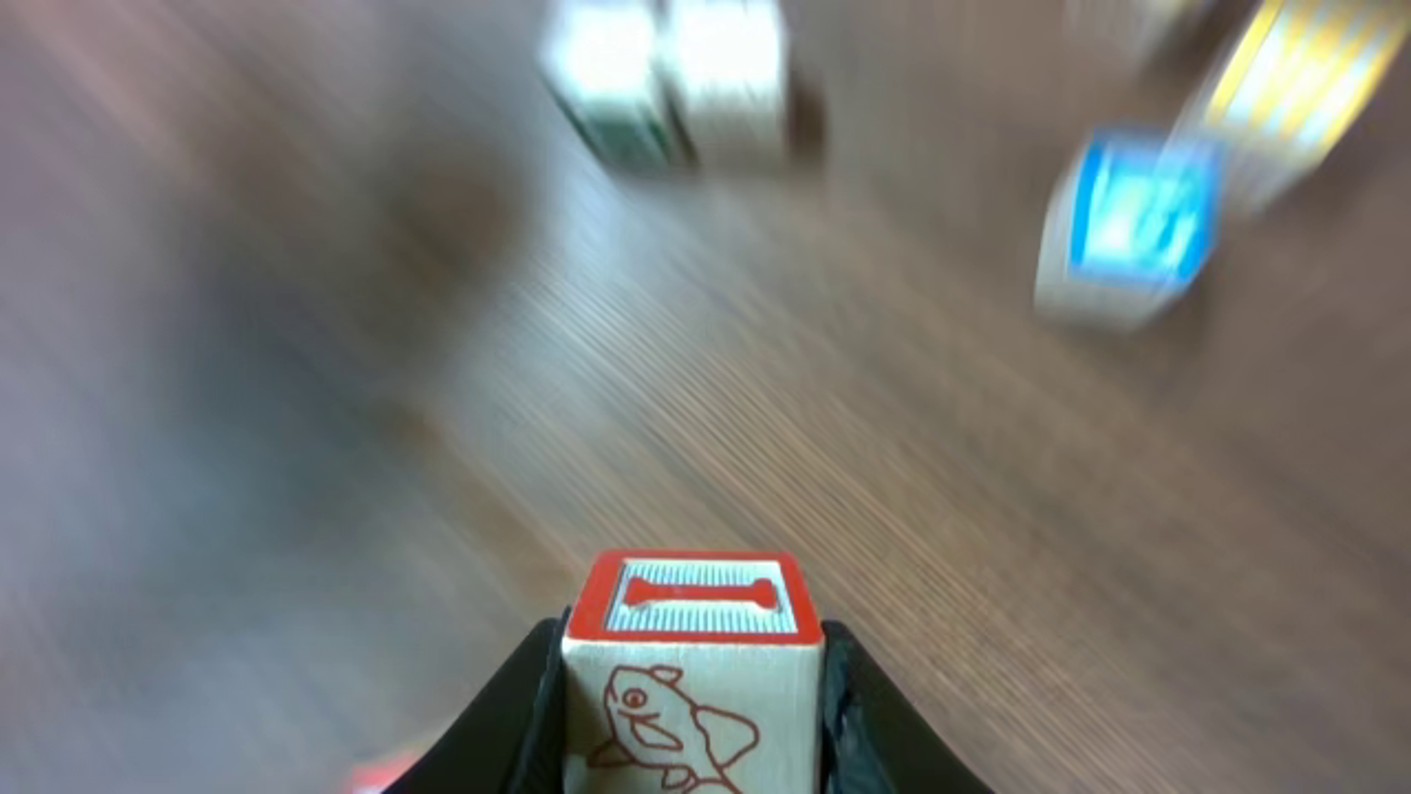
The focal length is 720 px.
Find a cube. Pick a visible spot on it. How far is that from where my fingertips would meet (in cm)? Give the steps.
Where the fingertips would meet: at (696, 658), depth ≈ 9.5 cm
Cube: at (693, 636), depth ≈ 8.1 cm
Ahead = object depth - fingertip depth = 8.1 - 9.5 = -1.4 cm
Right of the fingertips ≈ 0.0 cm
Down from the fingertips ≈ -0.7 cm
Distance = √(ahead² + right² + down²) = √((-1.4)² + 0.0² + (-0.7)²) = 1.6 cm
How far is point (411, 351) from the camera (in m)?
0.24
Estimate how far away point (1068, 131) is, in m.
0.22
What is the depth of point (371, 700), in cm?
21.9
